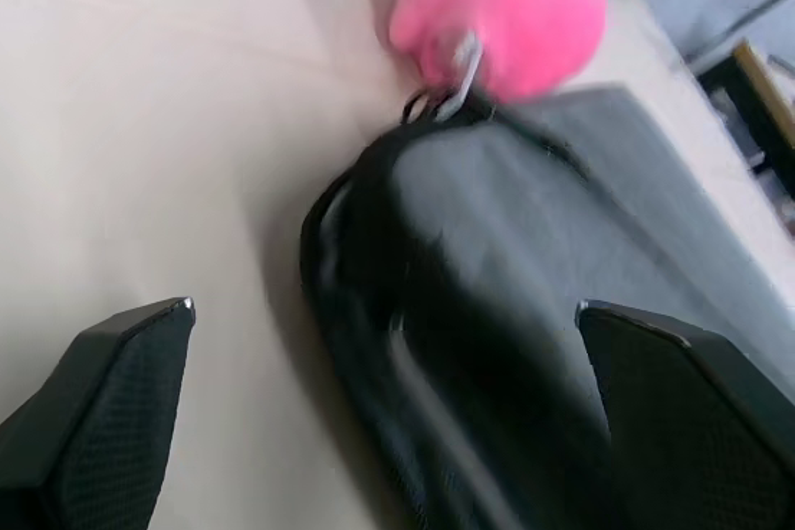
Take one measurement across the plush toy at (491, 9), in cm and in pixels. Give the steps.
Actual span ≈ 8.1 cm
Opposite edges: (396, 9), (604, 9)
Span in pixels = 604 - 396 = 208 px
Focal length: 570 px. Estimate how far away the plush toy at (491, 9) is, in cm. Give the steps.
Depth = focal length * actual span / span in pixels = 570 * 8.1 / 208 = 22.2 cm
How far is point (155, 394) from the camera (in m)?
0.082
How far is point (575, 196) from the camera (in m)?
0.181
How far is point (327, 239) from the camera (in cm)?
13.9
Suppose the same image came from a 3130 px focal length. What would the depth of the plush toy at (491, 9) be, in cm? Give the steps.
Depth = focal length * actual span / span in pixels = 3130 * 8.1 / 208 = 121.9 cm
